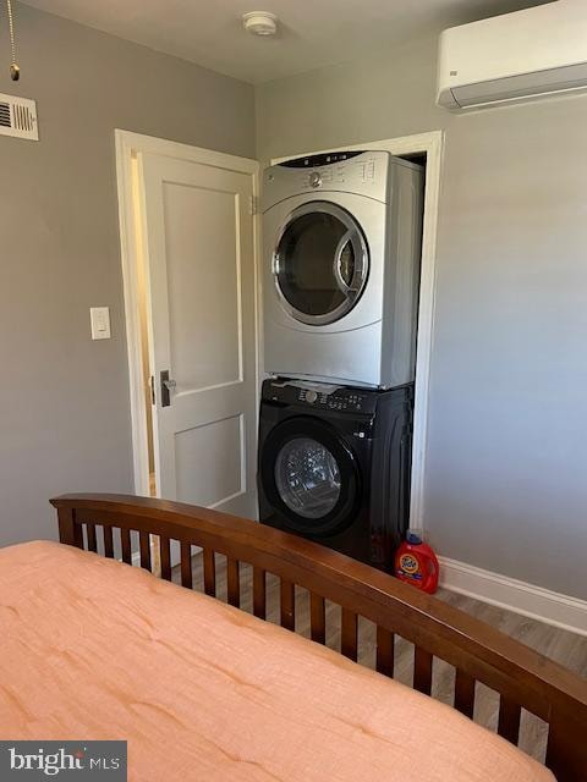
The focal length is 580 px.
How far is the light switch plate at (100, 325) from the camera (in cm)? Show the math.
Endpoints: (99, 306), (101, 340)
Actual size ≈ 14.1 cm
Size in the image = √((101 - 99)² + (340 - 306)²) = 34 px
Depth = focal length · actual size / size in the image = 580 · 14.1 / 34 = 240.5 cm
